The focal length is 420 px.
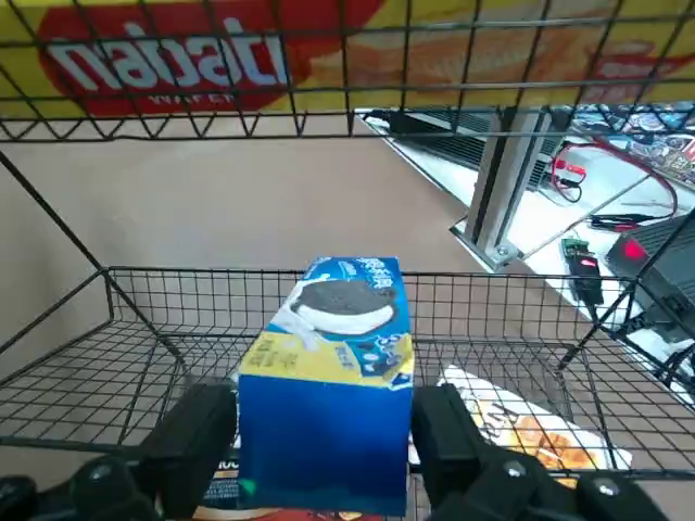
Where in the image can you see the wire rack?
(542, 284)

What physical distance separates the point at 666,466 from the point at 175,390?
1.529 feet

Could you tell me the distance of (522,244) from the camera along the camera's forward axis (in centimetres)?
52.7

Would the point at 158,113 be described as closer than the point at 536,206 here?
Yes

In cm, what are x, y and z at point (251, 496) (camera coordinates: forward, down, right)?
(14.1, 7.8, -3.4)

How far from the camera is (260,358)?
0.14m

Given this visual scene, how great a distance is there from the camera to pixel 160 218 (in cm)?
58.4

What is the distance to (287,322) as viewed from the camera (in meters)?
0.18

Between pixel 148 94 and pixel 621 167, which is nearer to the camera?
pixel 148 94

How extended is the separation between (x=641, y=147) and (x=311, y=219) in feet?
1.63

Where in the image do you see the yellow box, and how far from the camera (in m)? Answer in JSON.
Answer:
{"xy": [381, 60], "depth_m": 0.090}

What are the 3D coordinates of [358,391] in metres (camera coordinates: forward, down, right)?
(0.130, 0.039, 0.002)

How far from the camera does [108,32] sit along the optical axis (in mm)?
86

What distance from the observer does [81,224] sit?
586 millimetres

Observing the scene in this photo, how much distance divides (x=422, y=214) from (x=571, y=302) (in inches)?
8.26

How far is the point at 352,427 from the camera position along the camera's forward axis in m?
0.13

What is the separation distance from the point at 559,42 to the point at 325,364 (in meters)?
0.11

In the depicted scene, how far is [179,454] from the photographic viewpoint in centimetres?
10.1

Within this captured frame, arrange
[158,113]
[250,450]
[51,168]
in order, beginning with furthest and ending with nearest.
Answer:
[51,168] → [250,450] → [158,113]
